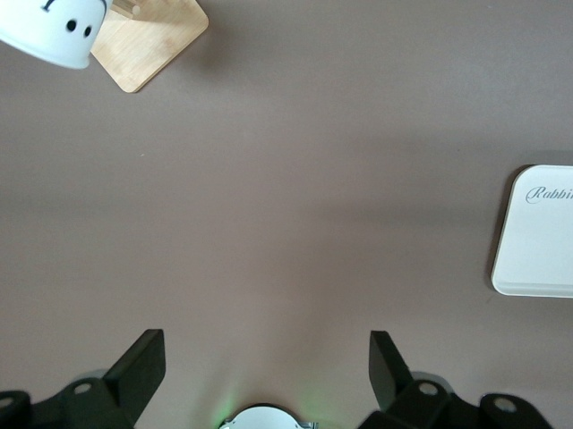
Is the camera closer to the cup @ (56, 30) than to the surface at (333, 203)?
Yep
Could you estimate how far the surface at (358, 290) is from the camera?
60.0cm
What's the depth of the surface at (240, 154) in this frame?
53.3cm
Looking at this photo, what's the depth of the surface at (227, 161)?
53.7cm
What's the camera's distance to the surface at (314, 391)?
67.3cm
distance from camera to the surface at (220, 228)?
57.2cm
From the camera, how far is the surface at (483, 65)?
48.3cm
